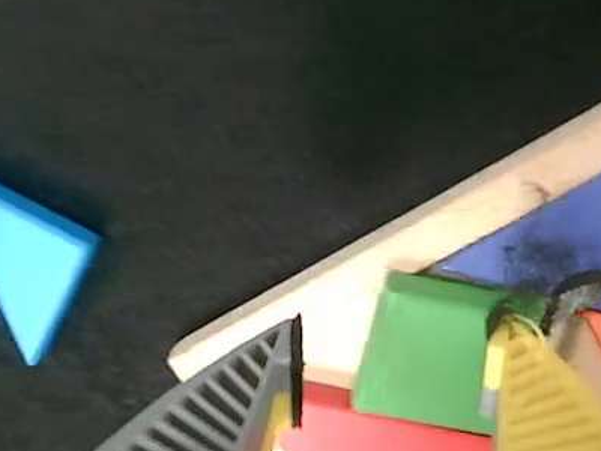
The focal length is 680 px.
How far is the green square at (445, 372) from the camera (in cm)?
15.7
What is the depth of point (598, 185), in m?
0.137
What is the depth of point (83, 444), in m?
0.168
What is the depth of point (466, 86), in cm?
13.5
